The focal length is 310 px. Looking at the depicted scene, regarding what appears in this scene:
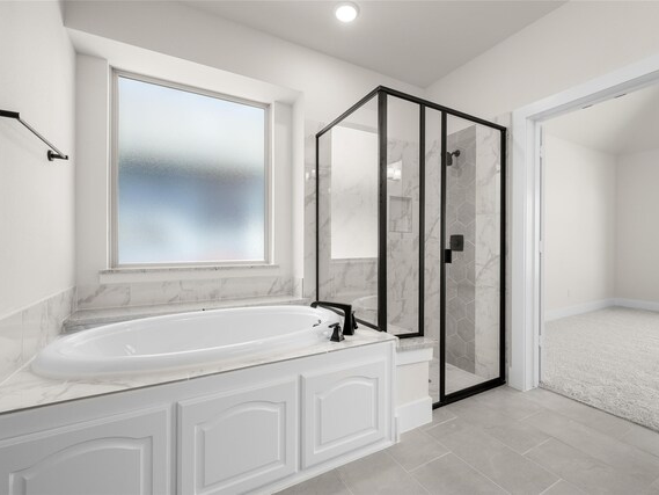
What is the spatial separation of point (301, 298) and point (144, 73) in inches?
82.5

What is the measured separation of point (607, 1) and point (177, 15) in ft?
9.10

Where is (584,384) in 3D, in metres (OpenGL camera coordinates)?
(2.01, -1.08, -2.36)

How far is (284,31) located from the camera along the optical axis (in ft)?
8.07

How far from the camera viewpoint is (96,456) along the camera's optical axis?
3.65 feet

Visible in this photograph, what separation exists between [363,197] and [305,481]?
167 cm

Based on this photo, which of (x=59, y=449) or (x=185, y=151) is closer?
(x=59, y=449)

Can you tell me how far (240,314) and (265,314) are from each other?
0.17 m

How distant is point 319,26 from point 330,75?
1.38 ft

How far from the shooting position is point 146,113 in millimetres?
2443

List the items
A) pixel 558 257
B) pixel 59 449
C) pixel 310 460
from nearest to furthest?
pixel 59 449, pixel 310 460, pixel 558 257

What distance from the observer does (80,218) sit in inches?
86.3

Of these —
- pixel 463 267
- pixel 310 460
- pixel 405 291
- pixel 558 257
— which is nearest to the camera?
pixel 310 460

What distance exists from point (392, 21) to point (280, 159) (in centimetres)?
137

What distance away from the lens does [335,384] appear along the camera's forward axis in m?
1.54

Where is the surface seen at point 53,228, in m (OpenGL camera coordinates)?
(-1.49, 0.10, -1.77)

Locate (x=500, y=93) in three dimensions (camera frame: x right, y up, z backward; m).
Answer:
(1.42, 1.27, -2.50)

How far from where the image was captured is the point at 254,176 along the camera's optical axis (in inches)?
111

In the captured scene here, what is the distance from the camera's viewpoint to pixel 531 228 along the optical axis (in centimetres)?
234

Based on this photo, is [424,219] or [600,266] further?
[600,266]

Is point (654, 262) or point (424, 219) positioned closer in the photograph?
point (424, 219)

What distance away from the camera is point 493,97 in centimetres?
256

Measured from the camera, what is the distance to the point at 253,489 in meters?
1.36
